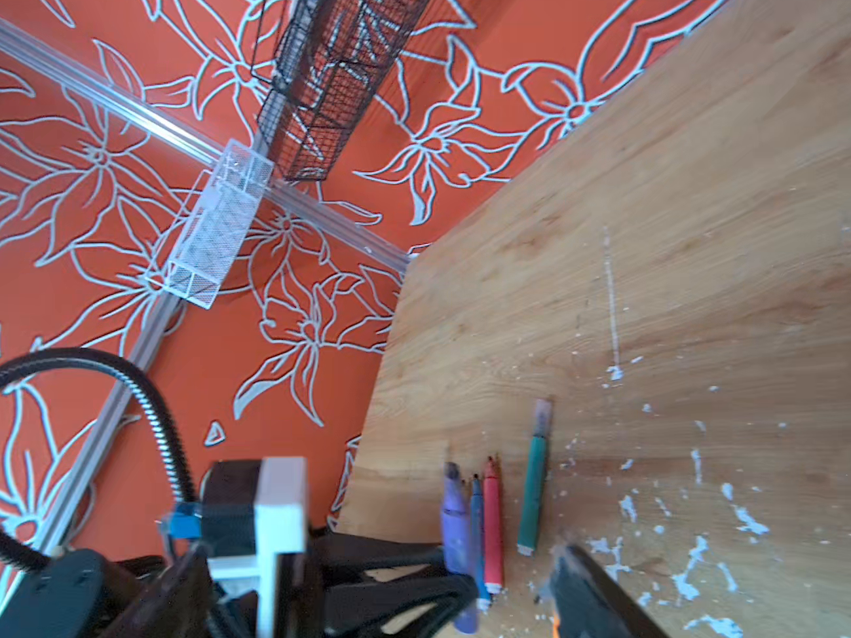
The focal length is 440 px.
**For an observer way out past the teal-green pen seen at column 534, row 482 and the purple pen seen at column 456, row 517, facing the camera, which would be the background object, the purple pen seen at column 456, row 517 or the teal-green pen seen at column 534, row 482?**
the purple pen

**If a torch held at the camera lights two identical objects, which ends up lit more weakly, the purple pen seen at column 456, row 517 or the teal-green pen seen at column 534, row 482?**
the teal-green pen

